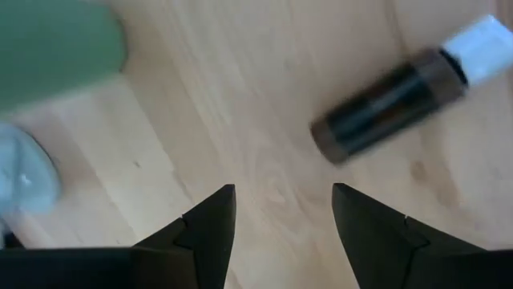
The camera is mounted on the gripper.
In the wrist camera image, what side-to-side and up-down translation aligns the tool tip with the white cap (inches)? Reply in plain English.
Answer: Go 4.0 inches to the right and 2.2 inches up.
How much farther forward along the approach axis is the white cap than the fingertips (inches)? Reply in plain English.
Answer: 1.6 inches.
